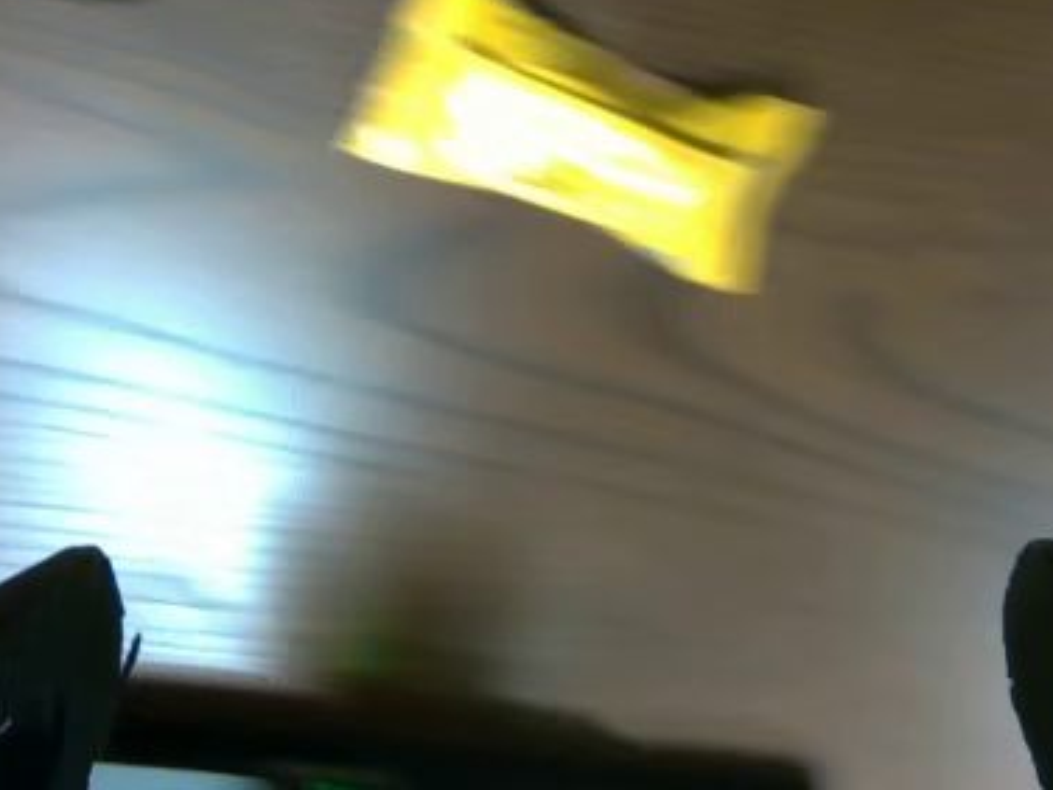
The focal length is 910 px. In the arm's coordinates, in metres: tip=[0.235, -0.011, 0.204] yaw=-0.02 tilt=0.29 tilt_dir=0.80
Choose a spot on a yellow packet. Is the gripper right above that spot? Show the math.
Yellow packet: at (505, 107)
Spot straight below the gripper: (422, 247)
Gap right in the picture ~ 0.023 m
Gap up in the picture ~ 0.046 m
Picture right, in the arm's axes = (cos(yaw), sin(yaw)) = (cos(-0.02), sin(-0.02)) = (1.000, -0.020)
Picture up, in the arm's axes = (-sin(yaw), cos(yaw)) = (0.020, 1.000)
Move = gap right * picture right + gap up * picture up = 0.023 * (1.000, -0.020) + 0.046 * (0.020, 1.000) = (0.024, 0.046) m
Target = tip + move = (0.235, -0.011) + (0.024, 0.046) = (0.259, 0.035) m
Length of the move = sqrt(0.024**2 + 0.046**2) = 0.052 m
Lined up (within 0.02 m)? 0.052 >= 0.02, so no
